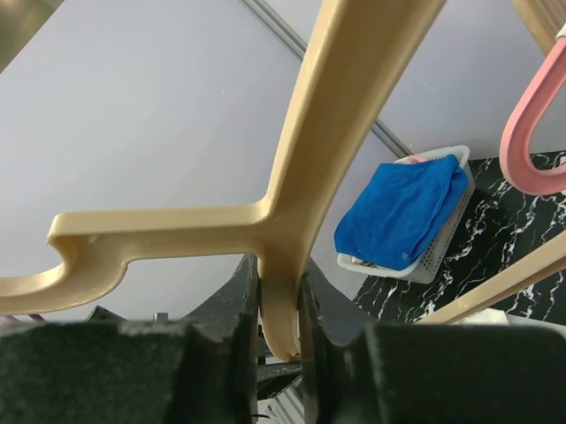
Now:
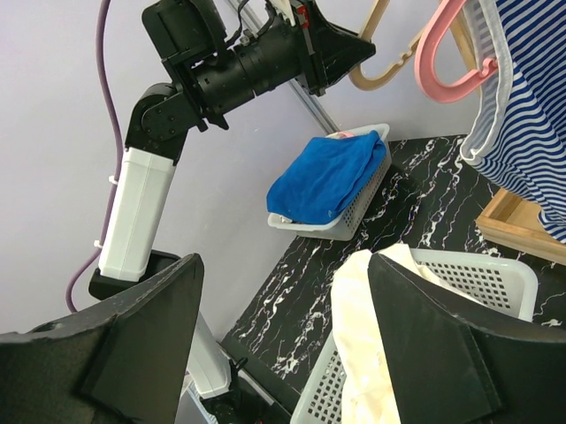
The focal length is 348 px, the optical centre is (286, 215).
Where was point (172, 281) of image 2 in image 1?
on the gripper
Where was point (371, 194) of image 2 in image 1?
[453, 228]
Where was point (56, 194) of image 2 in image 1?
hidden
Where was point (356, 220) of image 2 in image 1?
[437, 260]
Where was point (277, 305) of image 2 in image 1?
hidden
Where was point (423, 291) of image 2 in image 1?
on the gripper
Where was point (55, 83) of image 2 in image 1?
[123, 149]
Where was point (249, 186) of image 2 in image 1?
hidden
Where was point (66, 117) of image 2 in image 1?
[135, 179]
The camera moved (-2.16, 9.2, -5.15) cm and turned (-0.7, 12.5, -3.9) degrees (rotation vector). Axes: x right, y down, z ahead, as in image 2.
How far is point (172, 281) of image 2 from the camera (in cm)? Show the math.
Match in image 1: it moves with the camera, so can't triangulate
Estimated depth ≈ 11.2 cm
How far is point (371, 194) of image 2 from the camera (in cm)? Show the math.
Match in image 1: (453, 228)
Lens distortion: small
With the camera's turn undone = (453, 228) rotated by (0.7, -12.5, 3.9) degrees = (366, 231)
Disparity in y = 231 − 194 = 37 px
Pixels from centre = 231 − 215 = 16 px
Depth = (focal length × move down − pixels from centre × move ahead) / disparity = (348 × 9.2 − 16 × (-5.15)) / 37 = (3201.6 − (-82.4)) / 37 = 3284 / 37 = 88.8 cm
